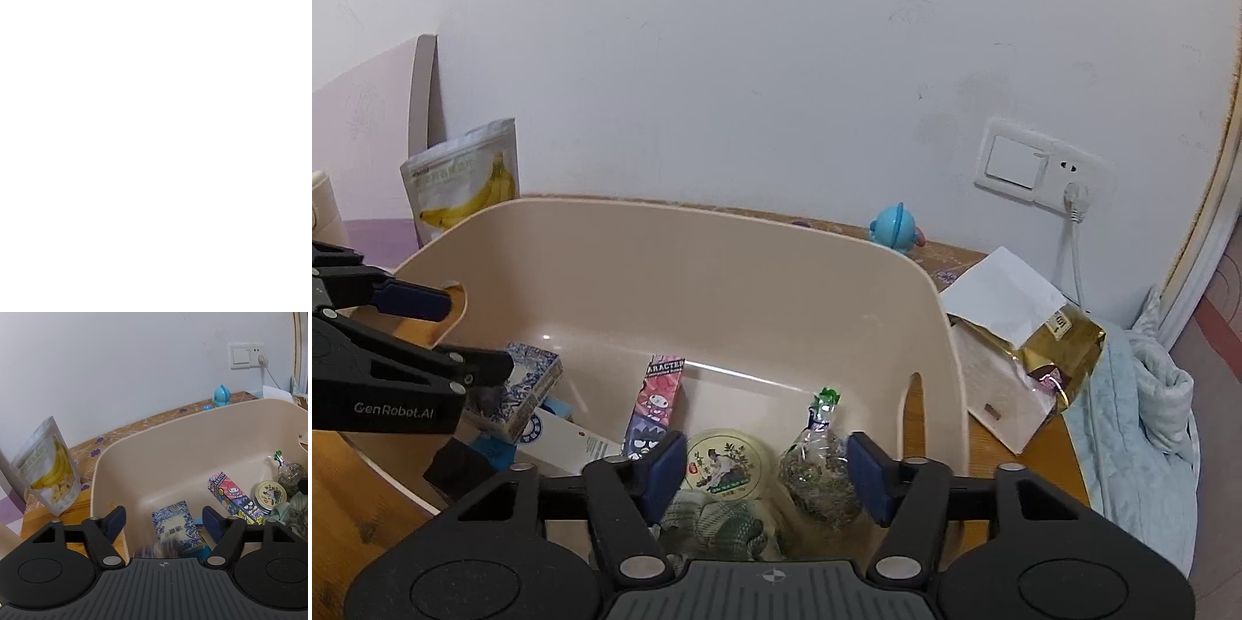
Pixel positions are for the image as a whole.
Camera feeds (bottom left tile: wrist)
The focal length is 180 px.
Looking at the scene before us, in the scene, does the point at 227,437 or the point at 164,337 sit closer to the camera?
the point at 227,437

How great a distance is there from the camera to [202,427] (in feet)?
0.74

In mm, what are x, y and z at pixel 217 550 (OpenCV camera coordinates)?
(27, 36, 66)

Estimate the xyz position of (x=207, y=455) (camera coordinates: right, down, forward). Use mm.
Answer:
(79, -16, 254)

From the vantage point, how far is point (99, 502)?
16.4cm

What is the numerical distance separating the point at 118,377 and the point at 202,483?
0.34 metres

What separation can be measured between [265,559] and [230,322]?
23.54 inches

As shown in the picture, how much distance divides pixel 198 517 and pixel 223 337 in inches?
19.96

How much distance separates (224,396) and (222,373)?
0.13 m

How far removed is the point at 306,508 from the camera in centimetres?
14.7

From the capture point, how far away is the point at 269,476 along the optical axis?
250 mm

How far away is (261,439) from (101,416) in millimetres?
399

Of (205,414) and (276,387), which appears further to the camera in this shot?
(276,387)

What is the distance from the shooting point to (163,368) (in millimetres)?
427

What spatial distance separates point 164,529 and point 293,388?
30.87 inches

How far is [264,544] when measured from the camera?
0.06 metres

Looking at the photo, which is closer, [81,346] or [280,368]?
[81,346]

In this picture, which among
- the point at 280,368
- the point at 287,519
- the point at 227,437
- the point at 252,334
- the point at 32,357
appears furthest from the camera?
the point at 280,368

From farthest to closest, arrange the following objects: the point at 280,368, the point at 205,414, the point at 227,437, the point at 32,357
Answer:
the point at 280,368 → the point at 32,357 → the point at 227,437 → the point at 205,414

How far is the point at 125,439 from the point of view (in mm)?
211

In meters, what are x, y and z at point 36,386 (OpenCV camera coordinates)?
(-0.308, -0.206, 0.349)

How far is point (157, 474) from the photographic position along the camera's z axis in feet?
0.82

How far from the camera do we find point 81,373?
0.38 metres
